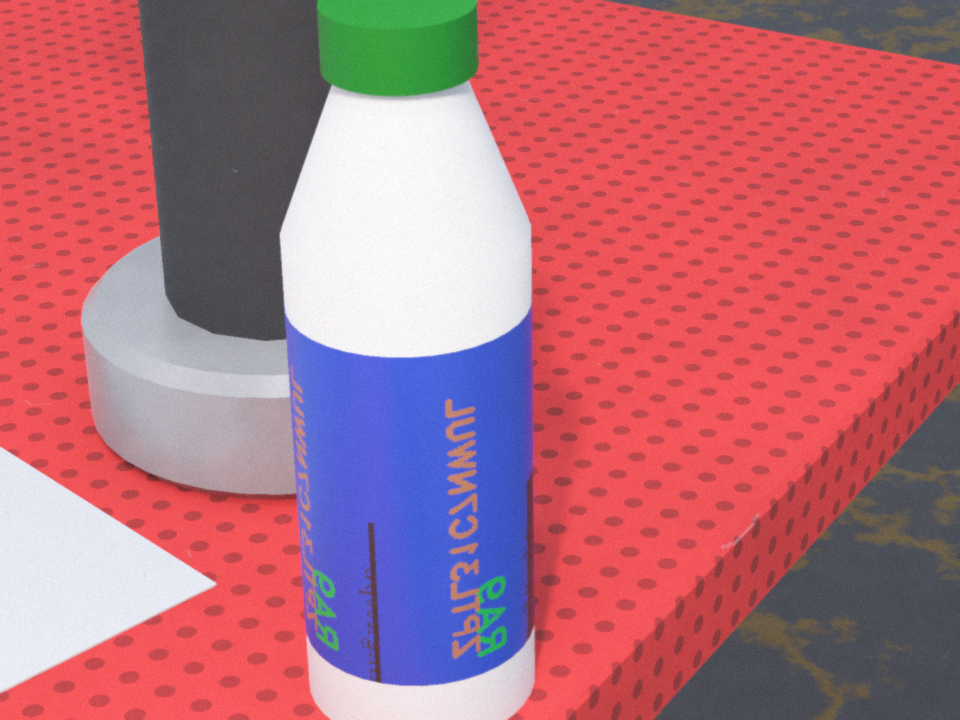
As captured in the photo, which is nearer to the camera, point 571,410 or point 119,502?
point 119,502

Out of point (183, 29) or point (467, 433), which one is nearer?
point (467, 433)

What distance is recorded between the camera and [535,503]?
0.557 metres

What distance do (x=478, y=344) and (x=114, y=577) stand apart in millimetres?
140

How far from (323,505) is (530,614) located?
0.054 m

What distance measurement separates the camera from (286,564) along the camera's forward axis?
0.534 metres

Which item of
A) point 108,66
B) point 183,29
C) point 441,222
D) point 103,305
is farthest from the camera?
point 108,66

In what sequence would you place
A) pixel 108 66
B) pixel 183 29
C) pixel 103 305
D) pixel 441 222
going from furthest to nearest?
pixel 108 66, pixel 103 305, pixel 183 29, pixel 441 222

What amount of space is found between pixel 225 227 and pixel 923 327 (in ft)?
0.680

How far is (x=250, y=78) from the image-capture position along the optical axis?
52.8cm

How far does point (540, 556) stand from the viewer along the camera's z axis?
1.756ft

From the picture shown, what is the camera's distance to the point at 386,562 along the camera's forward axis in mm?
452

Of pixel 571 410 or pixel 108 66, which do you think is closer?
pixel 571 410

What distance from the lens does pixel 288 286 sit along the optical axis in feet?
1.442

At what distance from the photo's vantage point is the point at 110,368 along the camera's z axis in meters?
0.561

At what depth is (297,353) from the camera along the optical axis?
1.455 ft

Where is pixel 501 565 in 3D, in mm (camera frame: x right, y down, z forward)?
(4, 42, 460)

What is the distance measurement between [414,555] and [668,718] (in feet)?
4.728

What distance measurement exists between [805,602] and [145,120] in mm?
1318

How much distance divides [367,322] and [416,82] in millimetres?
47

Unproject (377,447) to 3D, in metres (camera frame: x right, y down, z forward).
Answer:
(-0.020, 0.017, 0.440)

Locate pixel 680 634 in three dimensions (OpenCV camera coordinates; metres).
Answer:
(0.047, 0.064, 0.526)

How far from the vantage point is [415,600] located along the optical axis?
45.5 cm
